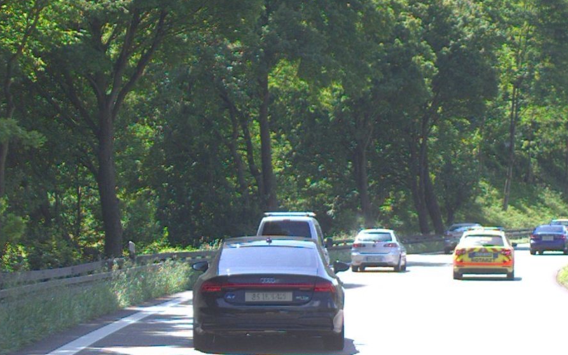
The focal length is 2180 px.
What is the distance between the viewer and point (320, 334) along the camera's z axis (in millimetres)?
26207

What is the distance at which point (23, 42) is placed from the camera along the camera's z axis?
54.4 metres

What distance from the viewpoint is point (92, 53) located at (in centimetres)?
5789

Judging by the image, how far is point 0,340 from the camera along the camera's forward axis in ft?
78.6

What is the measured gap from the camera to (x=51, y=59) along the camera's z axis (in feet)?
183

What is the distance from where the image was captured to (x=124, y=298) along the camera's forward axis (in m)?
38.0

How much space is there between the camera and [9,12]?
49.1 metres

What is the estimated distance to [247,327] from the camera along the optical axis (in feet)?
84.1

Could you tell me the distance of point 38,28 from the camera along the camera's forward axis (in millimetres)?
55421
